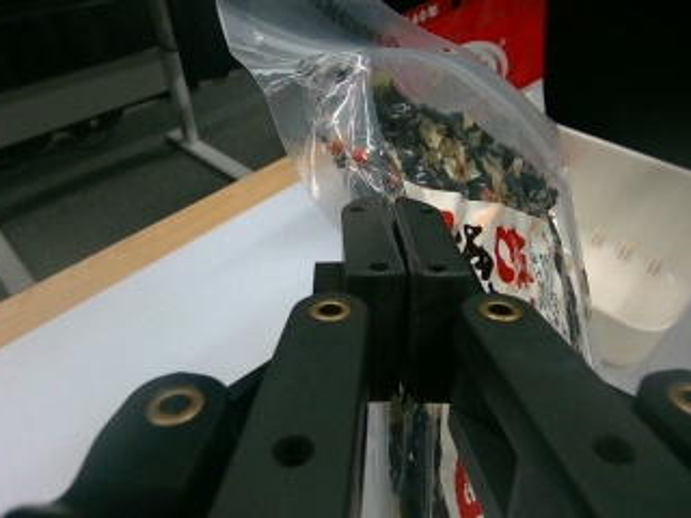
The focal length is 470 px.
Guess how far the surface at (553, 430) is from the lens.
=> ~5.2 centimeters
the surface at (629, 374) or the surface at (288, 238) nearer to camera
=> The surface at (629, 374)
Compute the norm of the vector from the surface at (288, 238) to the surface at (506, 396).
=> ~38.7 centimeters
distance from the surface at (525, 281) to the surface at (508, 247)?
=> ~1.3 centimeters
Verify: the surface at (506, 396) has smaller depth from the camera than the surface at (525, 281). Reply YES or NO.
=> YES
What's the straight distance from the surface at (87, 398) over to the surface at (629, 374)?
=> ~37.3 centimeters
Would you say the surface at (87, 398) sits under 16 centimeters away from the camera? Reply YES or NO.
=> NO
